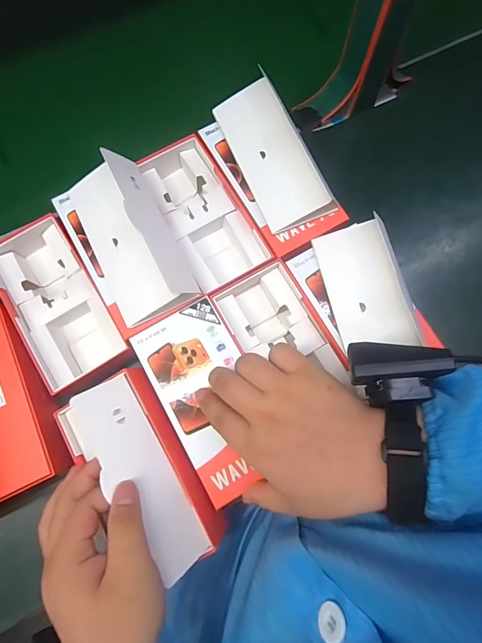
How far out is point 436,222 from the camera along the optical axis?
1.478ft

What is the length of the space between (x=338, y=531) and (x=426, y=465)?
8.3cm

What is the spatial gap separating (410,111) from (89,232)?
452 millimetres

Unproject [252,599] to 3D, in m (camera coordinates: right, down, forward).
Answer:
(0.008, 0.207, 0.283)

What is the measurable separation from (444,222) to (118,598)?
1.630ft

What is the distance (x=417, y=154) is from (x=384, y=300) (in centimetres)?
25.9

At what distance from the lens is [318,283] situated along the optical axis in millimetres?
375

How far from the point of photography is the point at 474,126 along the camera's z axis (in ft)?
1.605

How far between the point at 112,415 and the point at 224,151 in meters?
0.301

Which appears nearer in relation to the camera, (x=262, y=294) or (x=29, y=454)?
(x=29, y=454)

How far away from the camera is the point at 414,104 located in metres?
0.492

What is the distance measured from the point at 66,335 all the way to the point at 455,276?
45.8 cm

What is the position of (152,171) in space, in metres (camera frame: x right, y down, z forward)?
(-0.104, -0.175, 0.419)

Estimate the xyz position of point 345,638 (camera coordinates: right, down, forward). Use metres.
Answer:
(0.060, 0.181, 0.219)

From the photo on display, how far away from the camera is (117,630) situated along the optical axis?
0.248 m

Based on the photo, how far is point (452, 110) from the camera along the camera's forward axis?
488 mm

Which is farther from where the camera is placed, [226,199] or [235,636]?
[226,199]

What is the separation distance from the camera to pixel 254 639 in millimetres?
265

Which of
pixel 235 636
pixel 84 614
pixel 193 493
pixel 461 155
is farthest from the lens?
pixel 461 155

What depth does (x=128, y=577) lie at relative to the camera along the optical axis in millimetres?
262

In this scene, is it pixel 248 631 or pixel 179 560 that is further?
pixel 179 560

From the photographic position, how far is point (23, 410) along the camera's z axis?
1.163 feet

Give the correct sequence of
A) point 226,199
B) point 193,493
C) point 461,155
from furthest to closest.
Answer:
point 461,155, point 226,199, point 193,493
